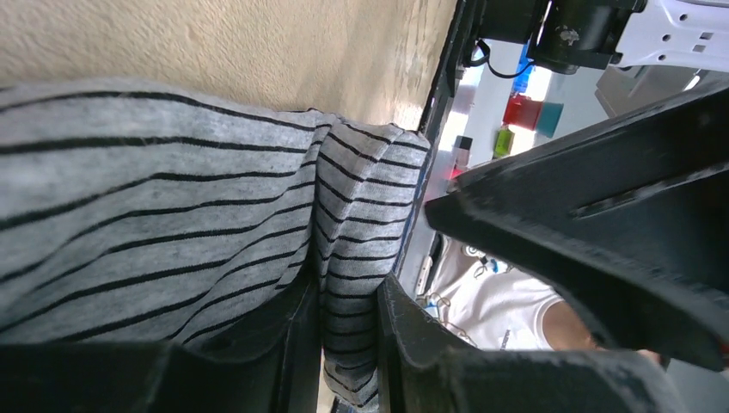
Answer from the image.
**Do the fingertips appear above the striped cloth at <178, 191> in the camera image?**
No.

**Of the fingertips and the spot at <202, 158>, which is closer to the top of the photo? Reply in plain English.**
The spot at <202, 158> is closer to the top edge than the fingertips.

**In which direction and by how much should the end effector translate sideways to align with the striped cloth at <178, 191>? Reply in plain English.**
The TCP must translate sideways to align with the striped cloth at <178, 191>, by 2.8 centimetres to the left.

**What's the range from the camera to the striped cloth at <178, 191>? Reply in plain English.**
From where the picture was taken, the striped cloth at <178, 191> is about 6.9 centimetres away.

